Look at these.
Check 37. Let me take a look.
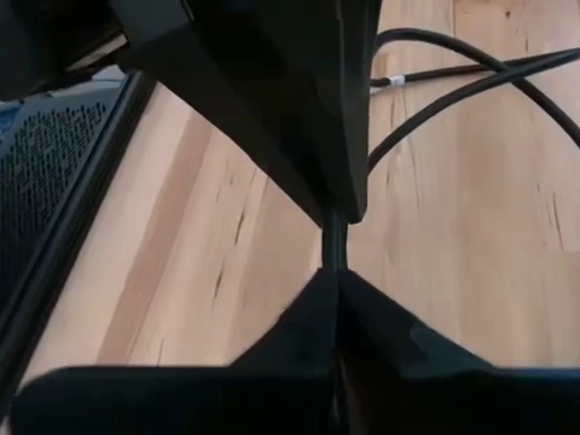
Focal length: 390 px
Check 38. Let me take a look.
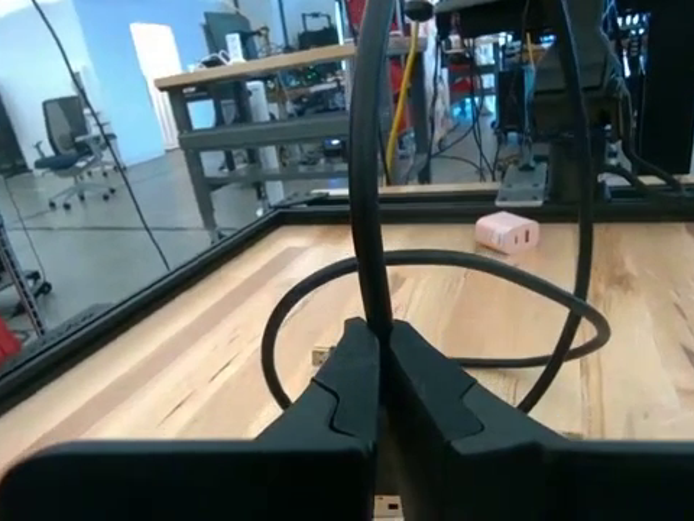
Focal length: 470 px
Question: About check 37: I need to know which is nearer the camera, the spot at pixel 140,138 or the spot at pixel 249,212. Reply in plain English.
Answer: The nearer one is the spot at pixel 249,212.

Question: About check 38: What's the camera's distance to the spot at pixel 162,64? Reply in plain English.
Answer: It's 493.0 centimetres away.

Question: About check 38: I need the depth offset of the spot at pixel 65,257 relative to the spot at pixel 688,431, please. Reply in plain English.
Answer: Roughly 291.3 centimetres farther from the camera.

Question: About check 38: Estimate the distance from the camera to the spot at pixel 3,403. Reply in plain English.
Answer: Close to 31.2 centimetres.

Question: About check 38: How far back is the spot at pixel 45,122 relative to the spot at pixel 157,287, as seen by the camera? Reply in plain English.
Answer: My estimate is 419.3 centimetres.

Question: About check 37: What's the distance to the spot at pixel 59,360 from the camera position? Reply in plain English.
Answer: Approximately 26.2 centimetres.

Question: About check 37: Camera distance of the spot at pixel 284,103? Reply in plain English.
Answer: 10.8 centimetres or so.

